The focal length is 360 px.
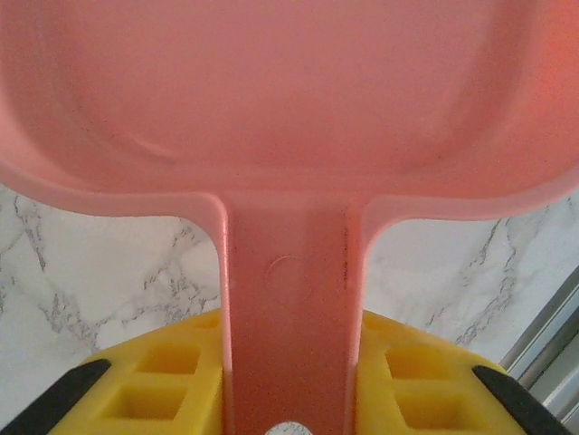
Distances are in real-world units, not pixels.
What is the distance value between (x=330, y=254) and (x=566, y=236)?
13.1 centimetres

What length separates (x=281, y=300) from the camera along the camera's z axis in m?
0.07

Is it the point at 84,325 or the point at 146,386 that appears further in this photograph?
the point at 84,325

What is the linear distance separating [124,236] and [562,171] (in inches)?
5.03

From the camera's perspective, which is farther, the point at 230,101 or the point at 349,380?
the point at 230,101

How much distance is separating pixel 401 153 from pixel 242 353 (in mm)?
62

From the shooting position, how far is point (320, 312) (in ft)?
0.21

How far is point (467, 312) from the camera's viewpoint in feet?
0.50

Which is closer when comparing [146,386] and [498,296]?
[146,386]

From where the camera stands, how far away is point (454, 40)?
3.45 inches

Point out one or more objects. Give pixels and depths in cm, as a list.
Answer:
- pink dustpan (289, 101): 9.0 cm

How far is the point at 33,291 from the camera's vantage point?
13.2cm

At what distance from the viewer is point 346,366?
0.219 feet

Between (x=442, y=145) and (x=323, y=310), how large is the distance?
5.5 cm

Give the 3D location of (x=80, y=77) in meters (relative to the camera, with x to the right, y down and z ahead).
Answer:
(-0.051, -0.034, 0.087)

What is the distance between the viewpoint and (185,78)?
88 mm

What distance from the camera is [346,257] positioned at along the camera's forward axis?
63 mm

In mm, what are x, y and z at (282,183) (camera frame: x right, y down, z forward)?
(-1, -8, 86)
